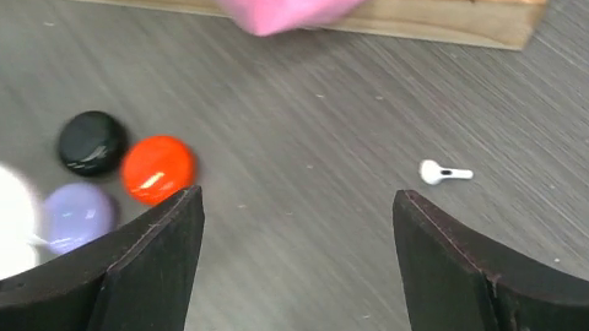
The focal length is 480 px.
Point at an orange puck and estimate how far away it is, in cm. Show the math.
Pixel: (158, 167)
Edges: (124, 186), (190, 149)
Size in pixels = sqrt((190 - 124)^2 + (186 - 149)^2) = 76 px
Actual size ≈ 5.0 cm
Distance from the camera = focal length * actual size / size in pixels = 480 * 5.0 / 76 = 31.6 cm
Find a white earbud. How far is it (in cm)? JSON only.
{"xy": [435, 173], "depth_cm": 30.8}
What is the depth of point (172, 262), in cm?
11.9
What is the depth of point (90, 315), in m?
0.075
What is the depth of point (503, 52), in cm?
34.5
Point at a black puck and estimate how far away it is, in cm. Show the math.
Pixel: (93, 141)
Edges: (58, 143), (127, 143)
Size in pixels = 127 - 58 = 69 px
Actual size ≈ 4.7 cm
Distance from the camera = focal length * actual size / size in pixels = 480 * 4.7 / 69 = 32.7 cm
